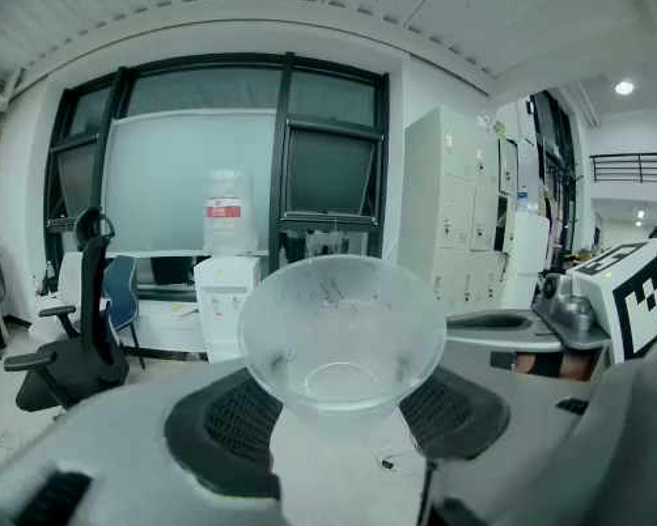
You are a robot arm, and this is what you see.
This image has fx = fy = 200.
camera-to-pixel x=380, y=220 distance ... 1.7 metres
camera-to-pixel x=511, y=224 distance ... 1.2 metres
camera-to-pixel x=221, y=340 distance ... 1.0 metres
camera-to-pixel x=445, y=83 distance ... 1.3 metres
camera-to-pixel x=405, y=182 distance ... 1.3 metres
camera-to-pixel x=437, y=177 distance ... 1.0 metres
